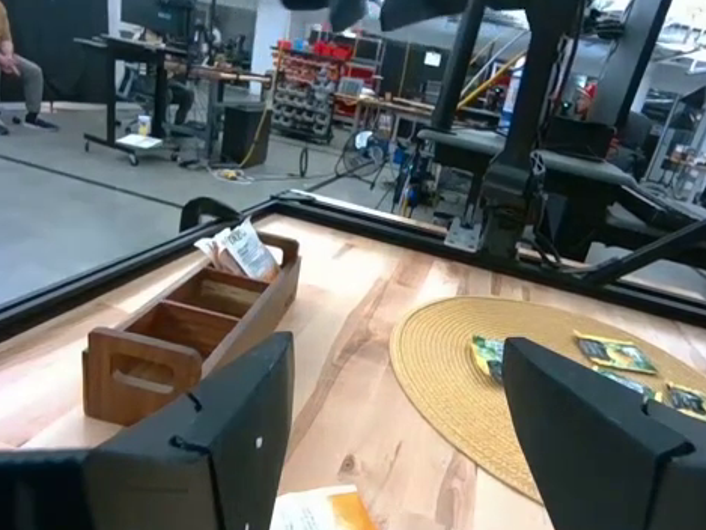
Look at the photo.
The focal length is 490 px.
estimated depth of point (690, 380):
54.9 cm
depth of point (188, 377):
33.8 cm
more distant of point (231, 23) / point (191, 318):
Point (231, 23)
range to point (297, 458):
36.3 cm
